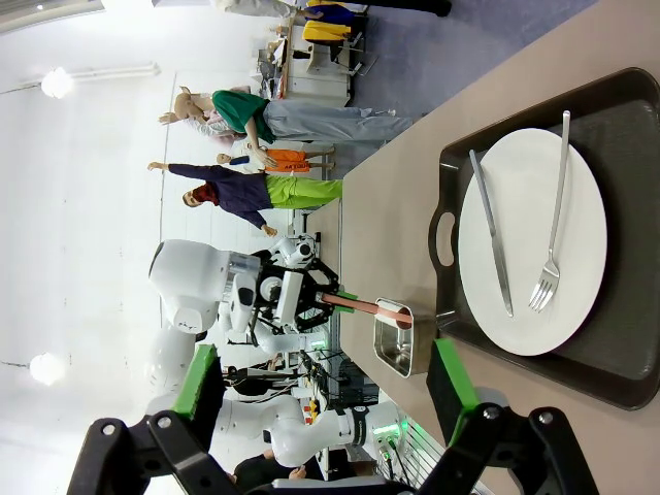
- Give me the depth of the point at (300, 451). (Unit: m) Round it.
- 0.99 m
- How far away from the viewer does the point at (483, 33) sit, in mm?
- 1638 mm
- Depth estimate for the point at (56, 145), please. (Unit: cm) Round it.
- 388 cm
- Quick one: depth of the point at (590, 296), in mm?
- 288 mm
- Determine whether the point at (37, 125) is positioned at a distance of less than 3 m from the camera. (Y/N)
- N
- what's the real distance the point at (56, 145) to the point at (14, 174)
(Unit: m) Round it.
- 0.75 m
